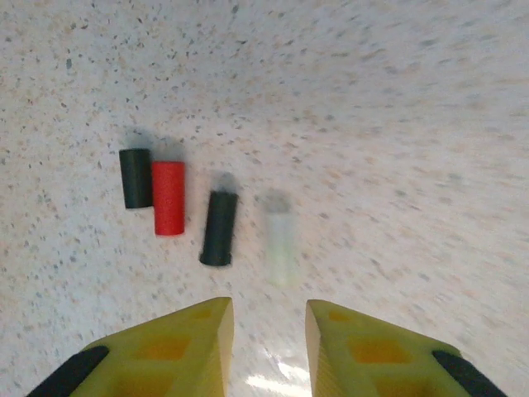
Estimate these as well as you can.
Q: Which direction, right or left in the image, do you nudge the red cap at 169,198 to move it nearer the blurred whitish cap at 279,248?
A: right
Q: If the blurred whitish cap at 279,248 is nudged a bit to the left in the camera view, does the horizontal gap between it and the red cap at 169,198 shrink?
A: yes
